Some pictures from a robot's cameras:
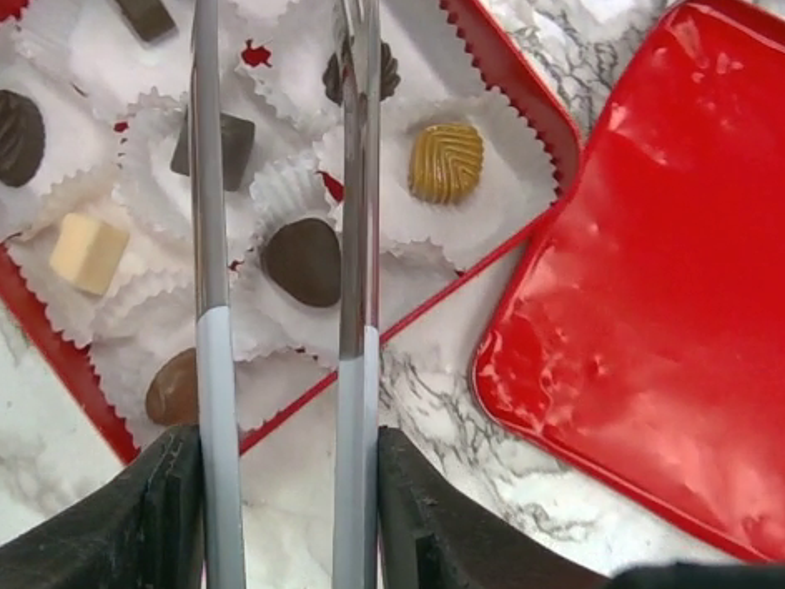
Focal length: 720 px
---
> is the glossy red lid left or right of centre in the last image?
Right
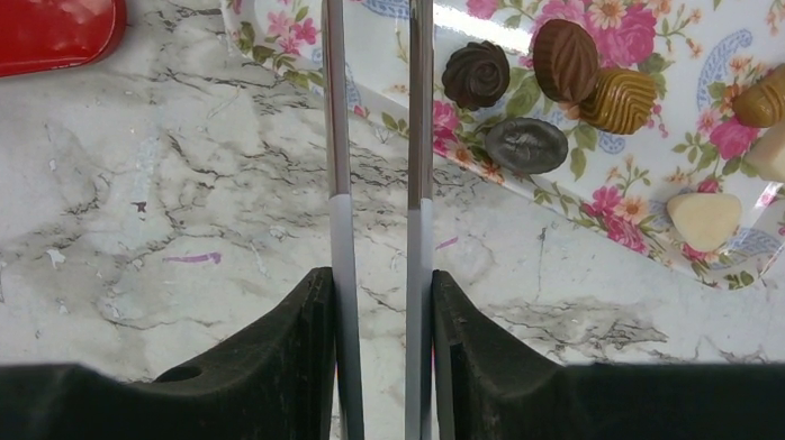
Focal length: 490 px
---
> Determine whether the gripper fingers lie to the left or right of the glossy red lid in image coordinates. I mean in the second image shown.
Right
